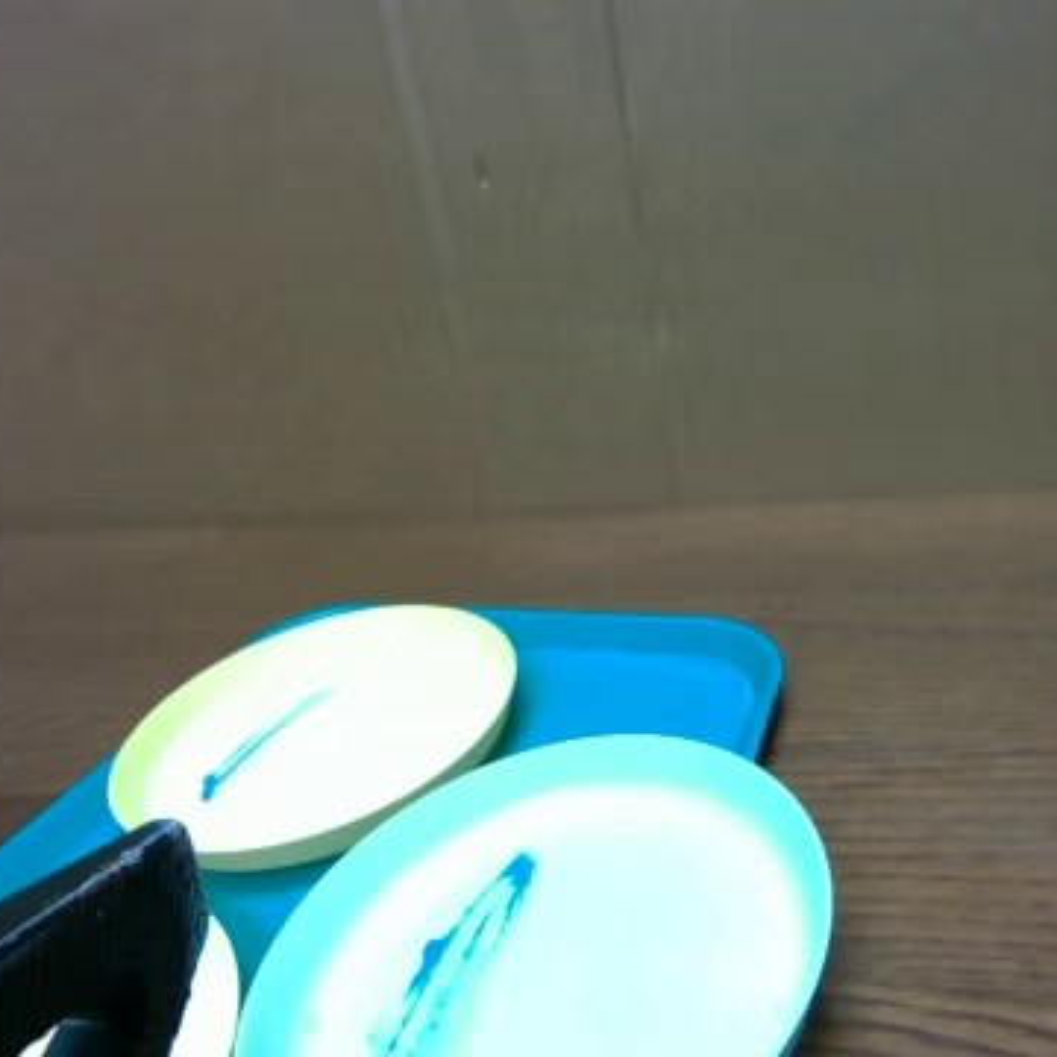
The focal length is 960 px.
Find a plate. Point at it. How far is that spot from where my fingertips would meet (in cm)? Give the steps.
Where the fingertips would meet: pixel (650, 875), depth ≈ 9.5 cm
Plate: pixel (579, 911), depth ≈ 32.8 cm
Forward = object depth − fingertip depth = 32.8 − 9.5 = 23.3 cm
Right of the fingertips ≈ -2.5 cm
Down from the fingertips ≈ 9.8 cm
Total distance = √(forward² + right² + down²) = √(23.3² + (-2.5)² + 9.8²) = 25.4 cm
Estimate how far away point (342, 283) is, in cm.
65.2
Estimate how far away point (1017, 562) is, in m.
0.511
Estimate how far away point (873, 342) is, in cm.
57.5
